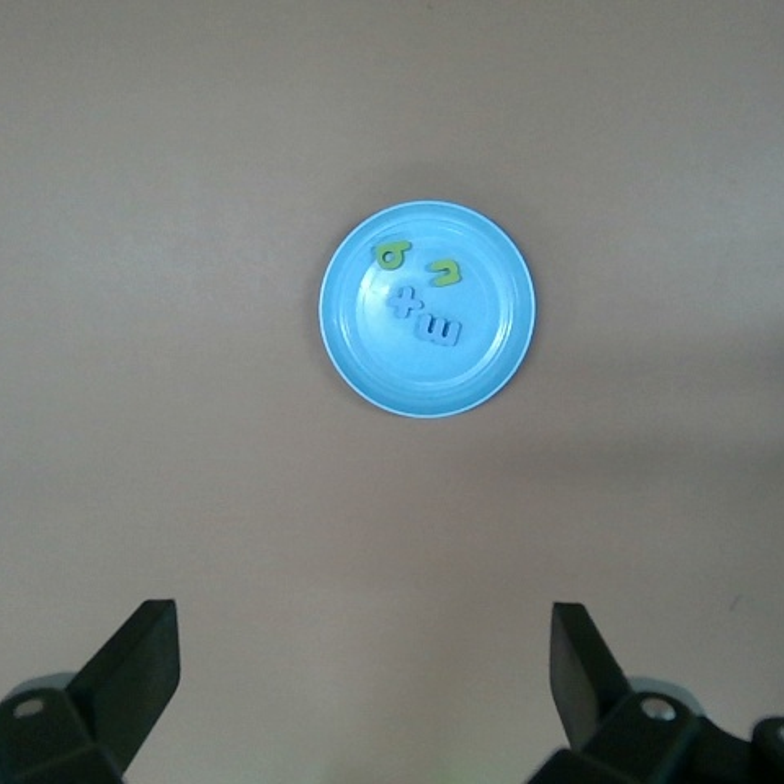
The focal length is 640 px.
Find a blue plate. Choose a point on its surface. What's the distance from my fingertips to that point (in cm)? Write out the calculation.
Where the fingertips would meet: pixel (363, 638), depth: about 16.4 cm
Blue plate: pixel (430, 309), depth: about 60.3 cm
Forward = object depth - fingertip depth = 60.3 - 16.4 = 43.9 cm
Right of the fingertips: about 3.6 cm
Down from the fingertips: about -14.7 cm
Straight-line distance = sqrt(forward^2 + right^2 + down^2) = sqrt(43.9^2 + 3.6^2 + (-14.7)^2) = 46.4 cm
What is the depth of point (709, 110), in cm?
57.6
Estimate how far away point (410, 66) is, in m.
0.574
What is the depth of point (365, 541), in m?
0.647
